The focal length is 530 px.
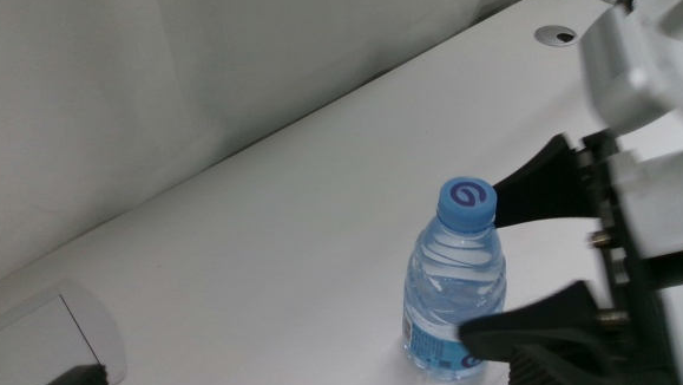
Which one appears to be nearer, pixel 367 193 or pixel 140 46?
pixel 140 46

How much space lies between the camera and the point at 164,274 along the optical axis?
48.5cm

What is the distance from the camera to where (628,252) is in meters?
0.224

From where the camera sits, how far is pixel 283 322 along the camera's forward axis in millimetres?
440

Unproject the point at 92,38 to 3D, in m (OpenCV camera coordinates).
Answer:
(-0.189, -0.117, 0.406)

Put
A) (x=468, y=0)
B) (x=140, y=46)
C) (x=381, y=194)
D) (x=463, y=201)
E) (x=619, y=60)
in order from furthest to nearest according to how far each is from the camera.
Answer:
(x=468, y=0) → (x=381, y=194) → (x=140, y=46) → (x=463, y=201) → (x=619, y=60)

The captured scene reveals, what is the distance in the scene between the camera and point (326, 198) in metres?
0.535

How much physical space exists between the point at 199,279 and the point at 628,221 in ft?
1.171

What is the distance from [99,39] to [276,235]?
22.3cm

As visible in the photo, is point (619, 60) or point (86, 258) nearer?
point (619, 60)

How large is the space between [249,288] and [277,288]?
0.082 ft

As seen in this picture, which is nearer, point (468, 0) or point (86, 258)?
point (86, 258)

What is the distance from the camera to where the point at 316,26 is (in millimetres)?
567

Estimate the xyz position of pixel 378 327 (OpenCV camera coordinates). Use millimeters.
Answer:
(29, 109, 431)

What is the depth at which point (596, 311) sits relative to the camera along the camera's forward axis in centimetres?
22.1

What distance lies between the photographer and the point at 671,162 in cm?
23.3

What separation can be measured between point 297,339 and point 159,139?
228 mm

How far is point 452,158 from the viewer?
22.19 inches

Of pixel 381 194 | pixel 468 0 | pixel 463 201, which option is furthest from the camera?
pixel 468 0

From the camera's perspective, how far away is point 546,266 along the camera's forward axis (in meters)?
0.460

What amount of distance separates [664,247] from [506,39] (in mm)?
545

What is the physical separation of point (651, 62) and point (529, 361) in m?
0.153

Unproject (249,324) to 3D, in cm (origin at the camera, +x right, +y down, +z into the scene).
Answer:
(-7.6, 10.9, 44.3)
